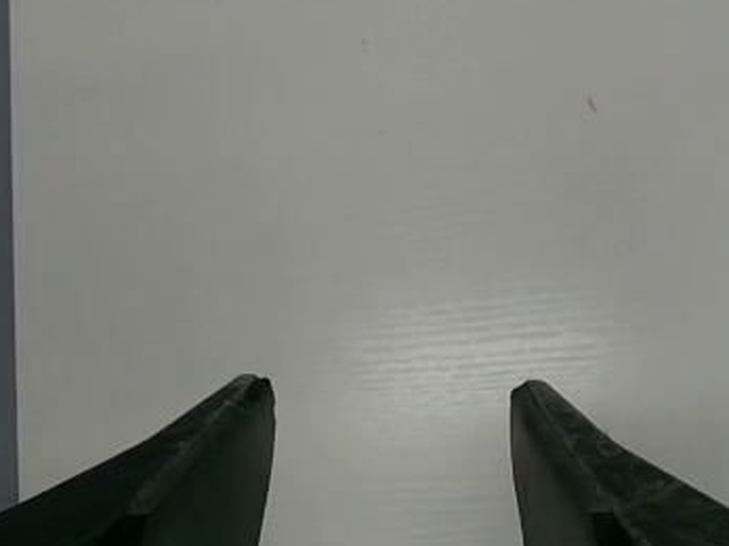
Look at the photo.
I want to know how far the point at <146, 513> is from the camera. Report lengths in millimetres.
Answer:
89 mm.
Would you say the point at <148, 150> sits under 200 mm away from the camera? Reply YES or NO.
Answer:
NO.
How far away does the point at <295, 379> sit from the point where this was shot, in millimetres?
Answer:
364 mm.
